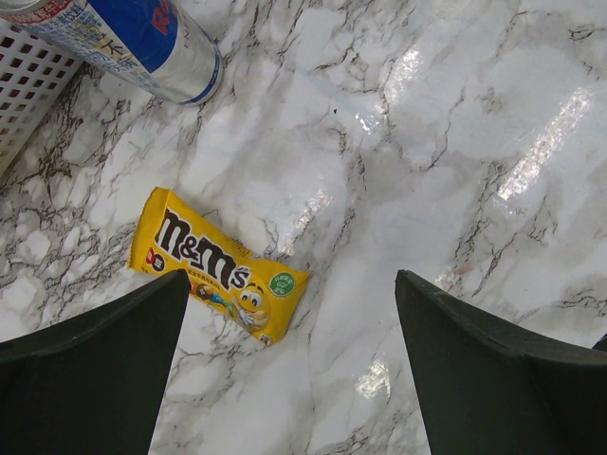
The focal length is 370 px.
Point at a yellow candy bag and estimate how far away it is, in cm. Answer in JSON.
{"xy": [256, 291], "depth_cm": 23.1}
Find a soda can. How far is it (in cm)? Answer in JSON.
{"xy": [148, 42], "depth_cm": 17.6}
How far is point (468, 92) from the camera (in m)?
0.230
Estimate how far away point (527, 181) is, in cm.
22.8
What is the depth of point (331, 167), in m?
0.248
